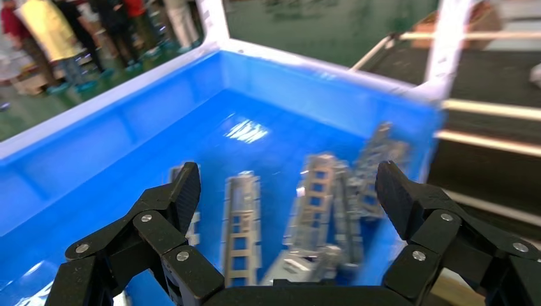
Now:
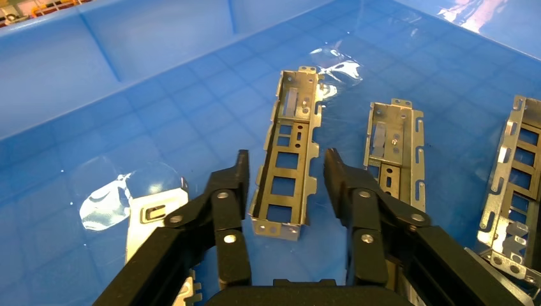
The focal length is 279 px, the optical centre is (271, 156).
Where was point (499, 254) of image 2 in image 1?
[294, 247]
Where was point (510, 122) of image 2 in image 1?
[306, 171]
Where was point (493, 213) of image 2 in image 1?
[296, 226]
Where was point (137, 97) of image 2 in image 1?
[62, 208]
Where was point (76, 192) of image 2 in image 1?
[24, 294]
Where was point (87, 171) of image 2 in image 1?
[30, 276]
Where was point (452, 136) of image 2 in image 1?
[281, 184]
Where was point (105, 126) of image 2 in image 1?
[39, 238]
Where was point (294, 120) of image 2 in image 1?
hidden
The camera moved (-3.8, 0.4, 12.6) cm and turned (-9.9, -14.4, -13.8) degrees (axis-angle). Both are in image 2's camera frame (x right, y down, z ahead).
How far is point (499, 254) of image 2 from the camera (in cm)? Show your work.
Match in image 1: (294, 247)
Lens distortion: small
Corrected for the turn = (294, 247) rotated by (9.9, 14.4, 13.8) degrees = (347, 210)
Disparity in x = 347 - 499 = -152 px
Pixels from centre = 347 - 271 = 76 px
Depth = (focal length × move right - pixels from centre × move ahead) / disparity = (279 × (-3.8) - 76 × 12.6) / (-152) = (-1060.2 - 957.6) / (-152) = -2017.8 / (-152) = 13.3 cm
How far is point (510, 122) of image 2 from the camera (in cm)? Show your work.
Match in image 1: (306, 171)
Lens distortion: small
Corrected for the turn = (306, 171) rotated by (9.9, 14.4, 13.8) degrees = (382, 140)
Disparity in x = 382 - 510 = -128 px
Pixels from centre = 382 - 271 = 111 px
Depth = (focal length × move right - pixels from centre × move ahead) / disparity = (279 × (-3.8) - 111 × 12.6) / (-128) = (-1060.2 - 1398.6) / (-128) = -2458.8 / (-128) = 19.2 cm
